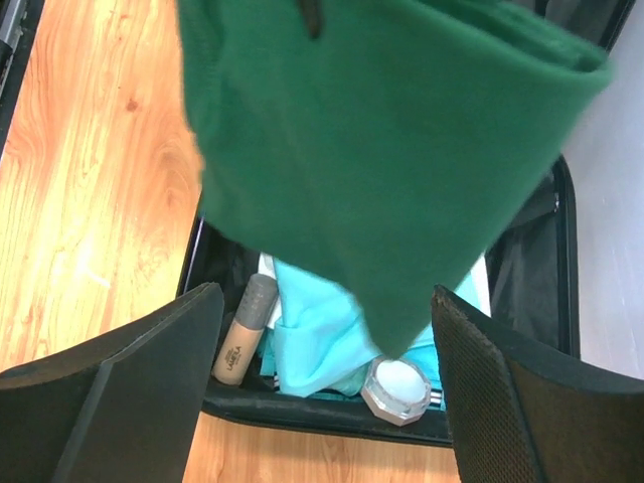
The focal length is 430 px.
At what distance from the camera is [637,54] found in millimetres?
535

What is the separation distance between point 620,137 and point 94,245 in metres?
0.65

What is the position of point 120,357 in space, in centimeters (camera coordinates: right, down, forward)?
(-3.9, 2.3, 8.6)

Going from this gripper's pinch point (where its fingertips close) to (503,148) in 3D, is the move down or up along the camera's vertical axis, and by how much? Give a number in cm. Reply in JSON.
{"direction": "up", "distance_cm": 5.1}

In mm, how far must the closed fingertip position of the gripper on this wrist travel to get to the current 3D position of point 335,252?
102

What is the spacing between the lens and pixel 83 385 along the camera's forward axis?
7.3 cm

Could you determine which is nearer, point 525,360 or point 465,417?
point 525,360

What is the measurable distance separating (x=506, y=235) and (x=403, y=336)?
1.113 ft

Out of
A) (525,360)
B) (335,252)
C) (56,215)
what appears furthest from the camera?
(56,215)

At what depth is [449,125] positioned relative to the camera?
0.15m

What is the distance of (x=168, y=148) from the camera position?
0.52 m

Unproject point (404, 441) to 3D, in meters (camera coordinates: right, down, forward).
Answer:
(0.074, 0.180, 0.388)

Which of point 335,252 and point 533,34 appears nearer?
point 533,34

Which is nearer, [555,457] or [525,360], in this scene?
[555,457]

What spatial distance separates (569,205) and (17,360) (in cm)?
60.8

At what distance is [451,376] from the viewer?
0.387 ft

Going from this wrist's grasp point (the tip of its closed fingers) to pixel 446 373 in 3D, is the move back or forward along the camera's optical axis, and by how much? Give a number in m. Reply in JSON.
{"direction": "back", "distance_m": 0.026}

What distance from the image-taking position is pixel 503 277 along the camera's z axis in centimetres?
54.7

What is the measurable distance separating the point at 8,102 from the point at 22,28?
101 mm

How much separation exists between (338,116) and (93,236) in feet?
1.26

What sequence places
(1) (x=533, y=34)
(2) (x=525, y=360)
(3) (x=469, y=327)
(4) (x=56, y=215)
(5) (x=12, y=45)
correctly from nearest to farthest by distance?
(2) (x=525, y=360) → (3) (x=469, y=327) → (1) (x=533, y=34) → (4) (x=56, y=215) → (5) (x=12, y=45)

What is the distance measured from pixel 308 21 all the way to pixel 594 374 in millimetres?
143

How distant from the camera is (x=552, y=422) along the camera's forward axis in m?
0.06

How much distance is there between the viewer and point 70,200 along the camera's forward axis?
47.0 centimetres

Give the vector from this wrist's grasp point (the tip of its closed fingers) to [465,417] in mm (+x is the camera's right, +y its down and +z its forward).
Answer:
(35, 25, -44)

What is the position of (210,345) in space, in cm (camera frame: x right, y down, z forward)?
(-3.6, 3.4, 14.1)

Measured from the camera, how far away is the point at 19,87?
1.639ft
